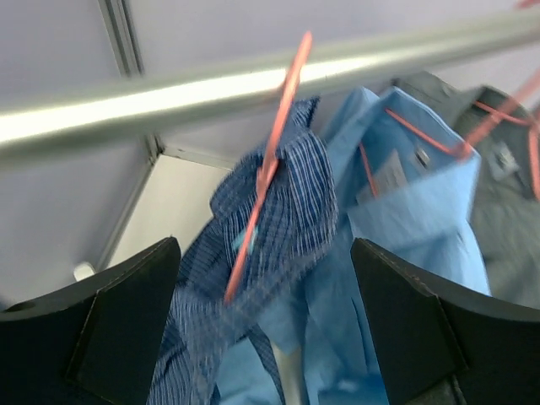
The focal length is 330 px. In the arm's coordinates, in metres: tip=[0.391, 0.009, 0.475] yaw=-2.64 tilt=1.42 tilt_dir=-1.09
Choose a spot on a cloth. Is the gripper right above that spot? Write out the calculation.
Cloth: at (299, 214)
Where the gripper would land: (254, 286)
Offset right in the image ≈ 0.032 m
Offset up in the image ≈ 0.057 m
Image right, in the arm's axes = (cos(yaw), sin(yaw)) = (cos(-2.64), sin(-2.64)) = (-0.877, -0.481)
Image up, in the arm's axes = (-sin(yaw), cos(yaw)) = (0.481, -0.877)
Move = offset right · image right + offset up · image up = 0.032 · (-0.877, -0.481) + 0.057 · (0.481, -0.877) = (-0.001, -0.065) m
Target = tip + move = (0.391, 0.009) + (-0.001, -0.065) = (0.390, -0.056) m
Distance to move = √((-0.001)² + (-0.065)²) = 0.065 m
Lined up (within 0.02 m)? 0.065 ≥ 0.02, so no
